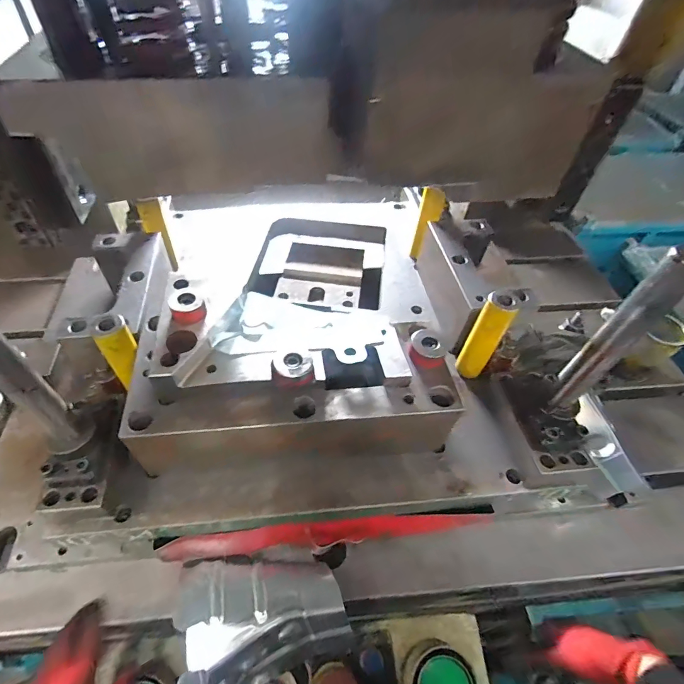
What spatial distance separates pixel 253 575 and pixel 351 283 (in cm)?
56.7

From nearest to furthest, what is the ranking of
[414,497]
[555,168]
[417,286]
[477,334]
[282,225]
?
[555,168] → [414,497] → [477,334] → [417,286] → [282,225]

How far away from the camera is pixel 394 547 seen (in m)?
0.558

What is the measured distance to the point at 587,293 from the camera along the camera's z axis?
103.1 centimetres

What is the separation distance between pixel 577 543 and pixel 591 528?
0.107 feet

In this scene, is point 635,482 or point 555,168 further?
point 635,482

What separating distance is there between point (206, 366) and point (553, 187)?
0.351 m

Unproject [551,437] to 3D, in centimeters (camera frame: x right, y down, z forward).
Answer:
(24.4, 11.4, 47.5)

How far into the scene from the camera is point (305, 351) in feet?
1.452

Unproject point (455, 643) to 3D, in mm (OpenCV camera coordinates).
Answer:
(151, 406, 511)

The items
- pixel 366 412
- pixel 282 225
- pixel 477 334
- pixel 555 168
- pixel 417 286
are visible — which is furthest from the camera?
pixel 282 225

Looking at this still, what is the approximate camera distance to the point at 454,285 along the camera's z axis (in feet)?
2.020

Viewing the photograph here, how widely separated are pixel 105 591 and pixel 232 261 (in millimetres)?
600

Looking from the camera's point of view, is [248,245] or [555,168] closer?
[555,168]

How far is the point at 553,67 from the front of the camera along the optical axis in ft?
0.863

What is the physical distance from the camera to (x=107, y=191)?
24.2cm

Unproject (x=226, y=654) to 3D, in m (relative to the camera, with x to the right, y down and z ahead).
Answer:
(-0.129, 0.346, 0.397)

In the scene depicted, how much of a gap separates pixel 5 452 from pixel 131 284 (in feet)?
1.059

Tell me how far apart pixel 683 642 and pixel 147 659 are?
172.1 cm

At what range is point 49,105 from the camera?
21.2 cm

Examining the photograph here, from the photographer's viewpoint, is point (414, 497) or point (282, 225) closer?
point (414, 497)

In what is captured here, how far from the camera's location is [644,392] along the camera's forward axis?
0.793m

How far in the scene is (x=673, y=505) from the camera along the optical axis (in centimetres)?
63.7
